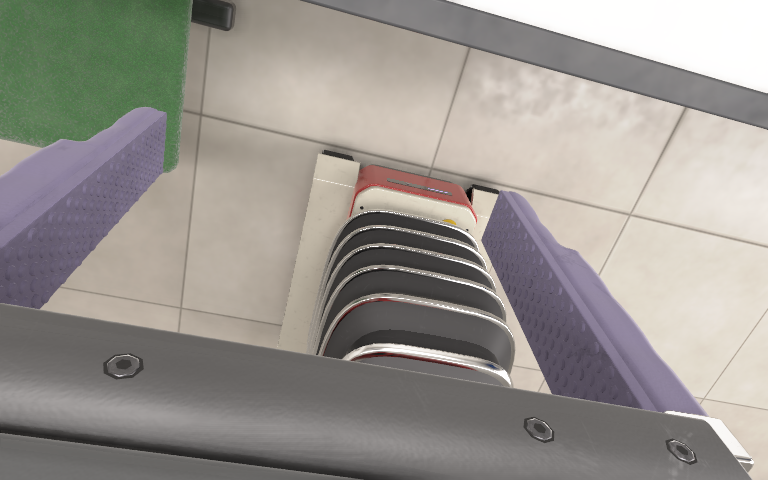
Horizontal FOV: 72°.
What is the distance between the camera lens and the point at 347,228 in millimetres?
1181

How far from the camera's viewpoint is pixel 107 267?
1.495m

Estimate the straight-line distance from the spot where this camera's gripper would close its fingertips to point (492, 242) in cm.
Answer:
6.6

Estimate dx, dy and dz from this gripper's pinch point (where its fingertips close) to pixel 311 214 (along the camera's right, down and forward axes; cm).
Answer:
(-15.8, -3.9, 107.6)

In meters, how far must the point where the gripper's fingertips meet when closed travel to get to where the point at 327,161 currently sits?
1.070

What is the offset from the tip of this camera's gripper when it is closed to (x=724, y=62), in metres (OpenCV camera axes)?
(0.324, -0.136, 0.266)

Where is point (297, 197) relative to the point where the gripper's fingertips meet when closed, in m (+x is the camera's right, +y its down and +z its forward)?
(-0.216, -0.092, 1.220)

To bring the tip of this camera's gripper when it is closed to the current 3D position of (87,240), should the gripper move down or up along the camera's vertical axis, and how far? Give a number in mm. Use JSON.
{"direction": "down", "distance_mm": 23}

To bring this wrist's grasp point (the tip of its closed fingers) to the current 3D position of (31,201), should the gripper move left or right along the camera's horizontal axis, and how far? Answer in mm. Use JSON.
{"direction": "left", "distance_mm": 58}

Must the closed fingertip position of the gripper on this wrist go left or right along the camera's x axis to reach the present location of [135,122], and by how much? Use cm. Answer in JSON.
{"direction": "left", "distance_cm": 6.2}

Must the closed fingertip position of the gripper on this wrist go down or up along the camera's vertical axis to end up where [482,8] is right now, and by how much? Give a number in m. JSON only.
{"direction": "up", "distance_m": 0.171}

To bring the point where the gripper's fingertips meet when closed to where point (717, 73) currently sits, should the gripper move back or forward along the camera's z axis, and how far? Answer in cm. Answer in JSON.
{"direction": "forward", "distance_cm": 27.0}

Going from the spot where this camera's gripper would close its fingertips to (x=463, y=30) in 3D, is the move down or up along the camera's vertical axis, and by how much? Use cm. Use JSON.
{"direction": "up", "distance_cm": 15.2}

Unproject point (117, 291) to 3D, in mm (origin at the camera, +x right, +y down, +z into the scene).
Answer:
(-776, 150, 1533)

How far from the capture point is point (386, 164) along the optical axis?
1.395 m

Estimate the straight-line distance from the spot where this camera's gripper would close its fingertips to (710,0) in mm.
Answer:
422

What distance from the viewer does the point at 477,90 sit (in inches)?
51.85

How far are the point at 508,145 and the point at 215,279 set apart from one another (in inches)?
35.74

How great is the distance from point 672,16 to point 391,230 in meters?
0.713

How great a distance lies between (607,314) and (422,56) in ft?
4.020
